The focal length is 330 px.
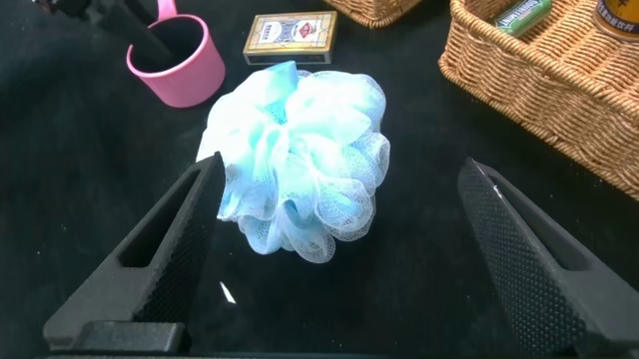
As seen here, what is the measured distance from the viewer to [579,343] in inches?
2.56

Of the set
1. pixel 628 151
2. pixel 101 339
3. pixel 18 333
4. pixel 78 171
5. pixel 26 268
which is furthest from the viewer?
pixel 78 171

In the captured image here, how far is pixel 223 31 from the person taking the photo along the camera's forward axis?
1.318ft

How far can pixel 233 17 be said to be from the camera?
0.411 m

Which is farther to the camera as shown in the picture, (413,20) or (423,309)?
(413,20)

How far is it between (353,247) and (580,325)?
0.193 metres

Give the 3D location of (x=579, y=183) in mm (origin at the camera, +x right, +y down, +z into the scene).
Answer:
(201, 1, 246)

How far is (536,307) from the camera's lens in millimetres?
77

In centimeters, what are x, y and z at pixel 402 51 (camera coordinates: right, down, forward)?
(8.9, -13.7, 33.5)

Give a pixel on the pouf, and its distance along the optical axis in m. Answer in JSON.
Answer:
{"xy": [300, 160], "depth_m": 0.184}

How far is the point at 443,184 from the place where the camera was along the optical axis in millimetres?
264

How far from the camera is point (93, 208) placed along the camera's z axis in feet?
1.037

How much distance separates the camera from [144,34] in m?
0.299

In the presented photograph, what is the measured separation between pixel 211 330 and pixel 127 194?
0.162 m

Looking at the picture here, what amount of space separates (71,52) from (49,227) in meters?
0.264

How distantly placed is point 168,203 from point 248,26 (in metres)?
0.364

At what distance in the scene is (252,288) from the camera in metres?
0.256

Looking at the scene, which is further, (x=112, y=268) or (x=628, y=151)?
(x=628, y=151)
